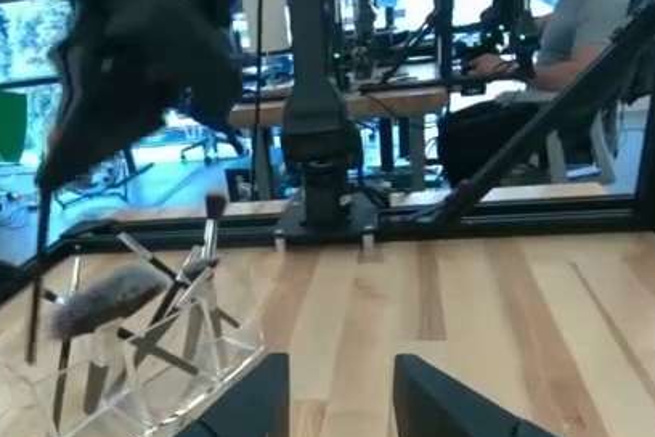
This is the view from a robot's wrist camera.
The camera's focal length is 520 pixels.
Aligning the claw with the tray @ (153,381) in the gripper frame takes 12.2 cm left and 14.6 cm down.
Measured along the approach axis, the fingertips are short of the tray @ (153,381) by 25.4 cm.
